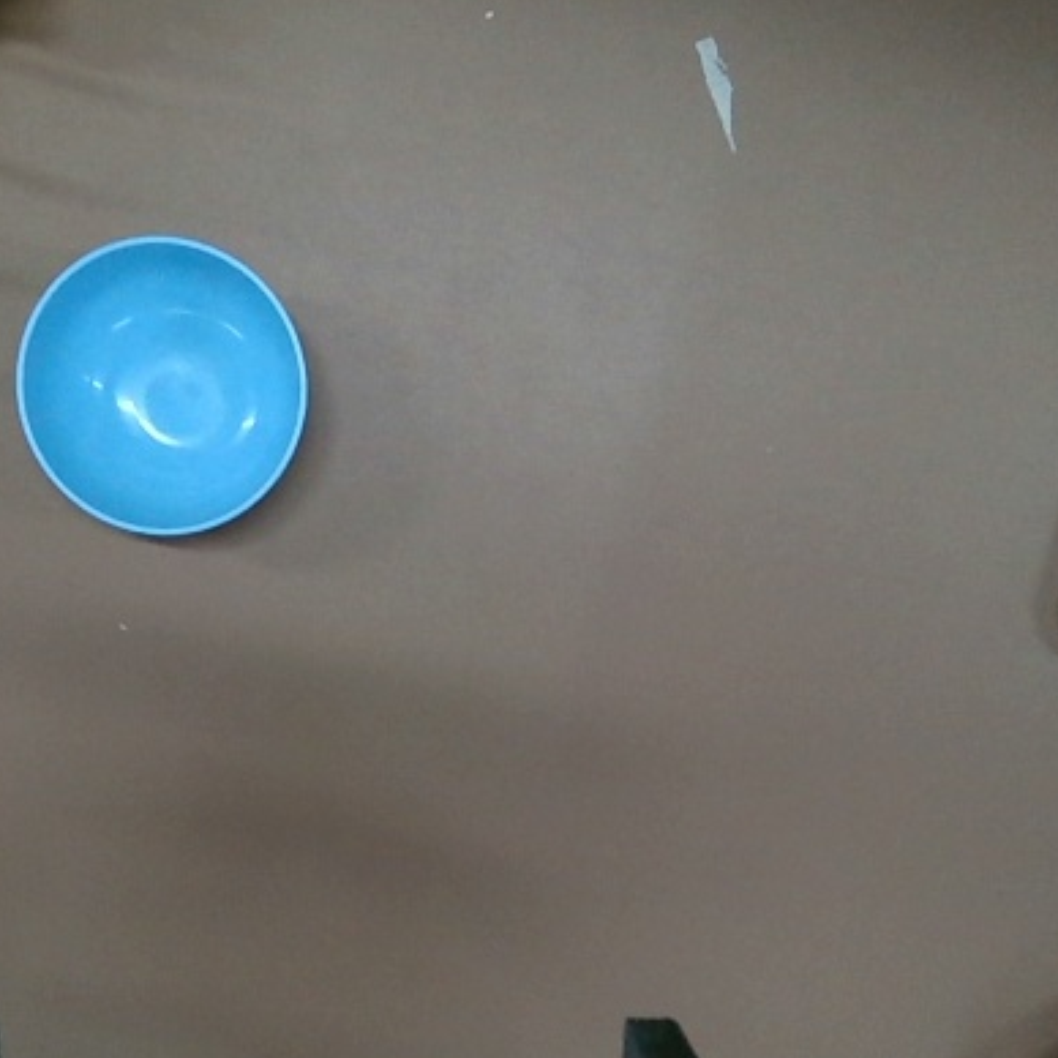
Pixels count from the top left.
- How wide must the gripper open to fit around the blue bowl at pixel (159,369) (centimeters)? A rough figure will do.
- Around 13cm across.
